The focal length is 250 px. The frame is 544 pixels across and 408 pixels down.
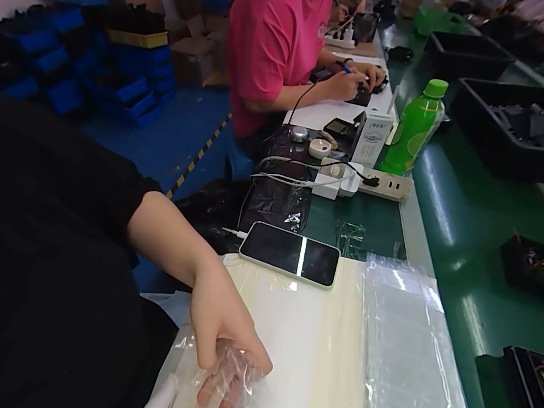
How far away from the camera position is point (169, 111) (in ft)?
6.14

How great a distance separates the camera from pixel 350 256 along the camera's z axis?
0.42 metres

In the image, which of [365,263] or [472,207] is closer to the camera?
[365,263]

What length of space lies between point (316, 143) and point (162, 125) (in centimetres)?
165.9

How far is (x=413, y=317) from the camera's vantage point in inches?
12.65

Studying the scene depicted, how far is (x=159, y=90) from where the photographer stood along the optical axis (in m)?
1.57

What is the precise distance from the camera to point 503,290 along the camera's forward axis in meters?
0.41

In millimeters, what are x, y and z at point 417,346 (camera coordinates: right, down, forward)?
(176, 172, 296)

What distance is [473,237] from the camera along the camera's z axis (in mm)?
567

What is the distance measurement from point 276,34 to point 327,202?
0.40 metres

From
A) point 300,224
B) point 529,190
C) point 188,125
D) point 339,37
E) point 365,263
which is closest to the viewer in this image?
point 365,263

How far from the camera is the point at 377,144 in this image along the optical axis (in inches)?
19.59

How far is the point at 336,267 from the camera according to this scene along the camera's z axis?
391mm

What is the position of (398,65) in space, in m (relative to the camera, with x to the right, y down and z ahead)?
(0.535, -0.586, 1.043)

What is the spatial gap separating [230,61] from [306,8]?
25.2cm

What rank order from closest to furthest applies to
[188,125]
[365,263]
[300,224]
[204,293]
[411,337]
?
1. [204,293]
2. [411,337]
3. [365,263]
4. [300,224]
5. [188,125]

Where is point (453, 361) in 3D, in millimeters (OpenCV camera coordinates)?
(215, 187, 291)

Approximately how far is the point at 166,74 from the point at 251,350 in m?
1.72

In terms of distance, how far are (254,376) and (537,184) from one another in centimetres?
70.6

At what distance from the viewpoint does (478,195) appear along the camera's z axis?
611 millimetres

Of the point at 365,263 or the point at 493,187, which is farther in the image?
the point at 493,187

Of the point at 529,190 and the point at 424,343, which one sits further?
the point at 529,190

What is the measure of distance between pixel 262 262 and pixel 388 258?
8.28 inches
